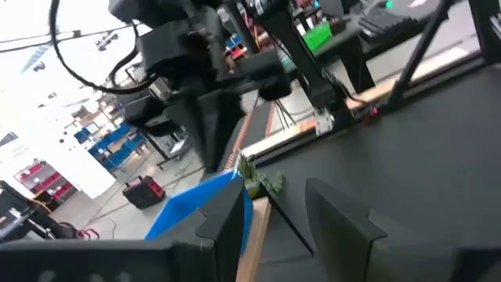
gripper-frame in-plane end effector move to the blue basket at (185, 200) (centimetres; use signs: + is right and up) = (-13, -18)
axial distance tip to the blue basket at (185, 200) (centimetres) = 27
